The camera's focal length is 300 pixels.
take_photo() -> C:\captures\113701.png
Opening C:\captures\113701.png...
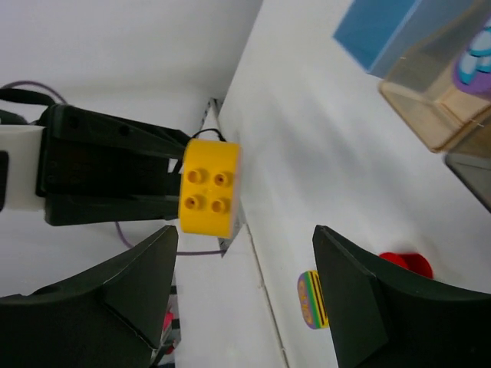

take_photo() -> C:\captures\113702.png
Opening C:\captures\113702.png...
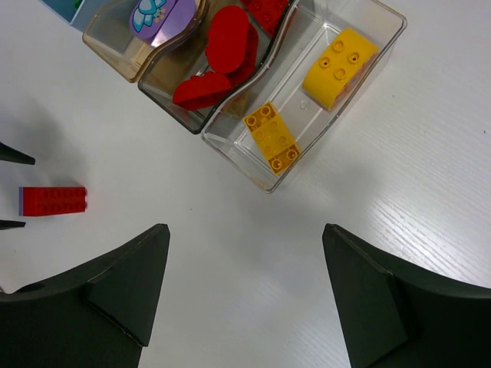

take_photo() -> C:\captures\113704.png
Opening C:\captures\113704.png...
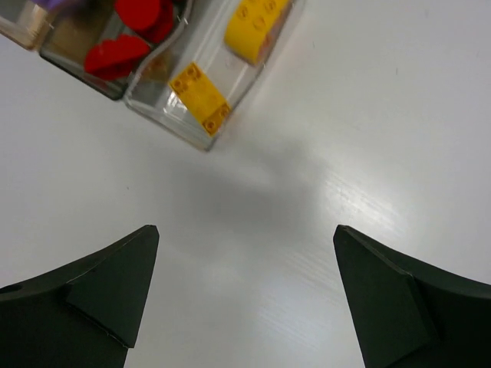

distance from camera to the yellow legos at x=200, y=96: 267 mm
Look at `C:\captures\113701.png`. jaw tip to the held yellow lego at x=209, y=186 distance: 41 mm
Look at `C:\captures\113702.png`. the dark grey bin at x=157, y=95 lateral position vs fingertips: 84 mm left
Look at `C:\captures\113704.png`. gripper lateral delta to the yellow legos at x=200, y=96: 40 mm left
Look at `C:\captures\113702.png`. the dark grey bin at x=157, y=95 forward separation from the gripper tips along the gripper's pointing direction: 173 mm
